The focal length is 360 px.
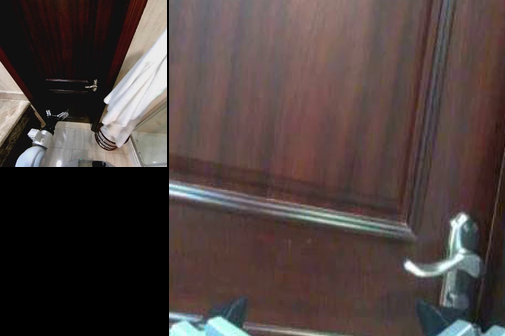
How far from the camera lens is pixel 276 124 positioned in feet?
1.612

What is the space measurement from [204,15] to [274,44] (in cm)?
9.4

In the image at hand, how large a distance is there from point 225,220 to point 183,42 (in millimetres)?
186

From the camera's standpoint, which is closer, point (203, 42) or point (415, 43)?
point (203, 42)

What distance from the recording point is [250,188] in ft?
1.611

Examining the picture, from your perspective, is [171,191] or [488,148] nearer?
[171,191]

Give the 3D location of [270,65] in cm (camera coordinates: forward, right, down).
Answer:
(48.5, -9.0, -10.4)

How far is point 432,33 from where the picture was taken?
0.519 metres

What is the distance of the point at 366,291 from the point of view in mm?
526

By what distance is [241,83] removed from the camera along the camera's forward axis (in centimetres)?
48.0

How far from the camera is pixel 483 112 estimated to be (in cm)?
53.9

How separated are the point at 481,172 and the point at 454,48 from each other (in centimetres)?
14.1

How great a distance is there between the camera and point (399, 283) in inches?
21.06

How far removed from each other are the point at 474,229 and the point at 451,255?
0.146 ft

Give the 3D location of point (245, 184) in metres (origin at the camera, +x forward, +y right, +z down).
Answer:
(0.490, -0.127, 0.017)

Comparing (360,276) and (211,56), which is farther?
(360,276)

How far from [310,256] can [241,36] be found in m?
0.246

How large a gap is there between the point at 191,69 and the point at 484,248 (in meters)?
0.463

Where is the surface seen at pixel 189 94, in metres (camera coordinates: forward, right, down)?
(0.470, -0.197, -0.074)

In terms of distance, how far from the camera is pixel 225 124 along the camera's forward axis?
480 millimetres

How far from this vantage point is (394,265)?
0.531 meters
